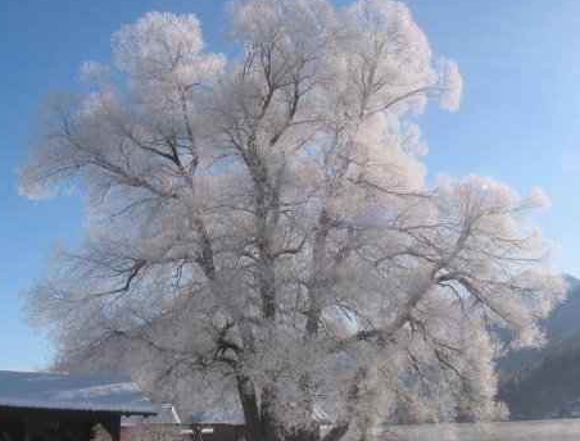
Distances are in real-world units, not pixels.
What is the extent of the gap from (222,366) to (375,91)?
10357 mm

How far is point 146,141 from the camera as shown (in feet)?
78.8

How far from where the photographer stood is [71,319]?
22.8 metres

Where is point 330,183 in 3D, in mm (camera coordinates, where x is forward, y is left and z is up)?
(22746, -1237, 1115)

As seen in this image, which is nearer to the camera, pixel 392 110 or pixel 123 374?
pixel 123 374

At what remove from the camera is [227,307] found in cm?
2113

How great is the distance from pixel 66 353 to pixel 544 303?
15156 mm

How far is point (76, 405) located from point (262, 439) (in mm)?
7030

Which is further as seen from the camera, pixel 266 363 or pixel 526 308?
pixel 526 308

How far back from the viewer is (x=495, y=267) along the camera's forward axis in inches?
940

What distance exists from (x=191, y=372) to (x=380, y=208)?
7623mm

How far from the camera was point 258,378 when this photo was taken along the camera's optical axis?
1998cm

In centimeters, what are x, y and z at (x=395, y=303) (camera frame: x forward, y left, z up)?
(2193, -315, -246)

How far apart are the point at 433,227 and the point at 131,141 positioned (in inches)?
393

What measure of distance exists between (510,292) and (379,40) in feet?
30.8

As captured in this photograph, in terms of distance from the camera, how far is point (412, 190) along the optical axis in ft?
77.8

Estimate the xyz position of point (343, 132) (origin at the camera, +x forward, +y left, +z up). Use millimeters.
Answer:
(23793, -1701, 2800)

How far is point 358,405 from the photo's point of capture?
2248 centimetres

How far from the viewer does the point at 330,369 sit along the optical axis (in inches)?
841

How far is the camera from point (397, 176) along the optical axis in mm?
23351
